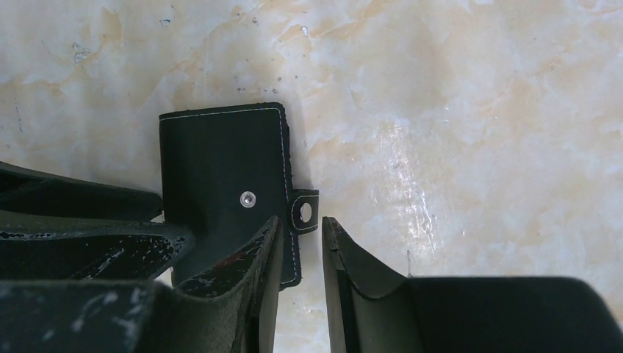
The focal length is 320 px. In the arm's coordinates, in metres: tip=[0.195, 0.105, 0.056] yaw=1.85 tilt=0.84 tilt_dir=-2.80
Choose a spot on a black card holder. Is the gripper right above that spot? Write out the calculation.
Black card holder: pixel (228, 189)
Going straight down, the gripper lands at: (308, 211)
Gap right in the picture ≈ -0.045 m
Gap up in the picture ≈ 0.014 m
Picture right, in the arm's axes = (cos(yaw), sin(yaw)) = (cos(1.85), sin(1.85)) = (-0.276, 0.961)
Picture up, in the arm's axes = (-sin(yaw), cos(yaw)) = (-0.961, -0.276)
Move = gap right · picture right + gap up · picture up = -0.045 · (-0.276, 0.961) + 0.014 · (-0.961, -0.276) = (-0.001, -0.047) m
Goal = tip + move = (0.195, 0.105) + (-0.001, -0.047) = (0.194, 0.058) m
Length of the move = √((-0.001)² + (-0.047)²) = 0.047 m
Lined up (within 0.02 m)? 0.047 ≥ 0.02, so no
